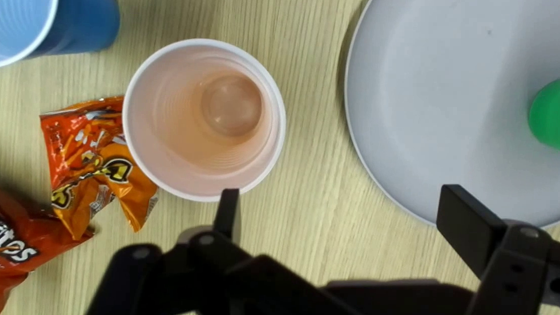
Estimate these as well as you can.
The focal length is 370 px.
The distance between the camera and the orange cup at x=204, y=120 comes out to 13 inches.
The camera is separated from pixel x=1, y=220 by 12 inches.
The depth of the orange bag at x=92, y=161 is 11 inches.
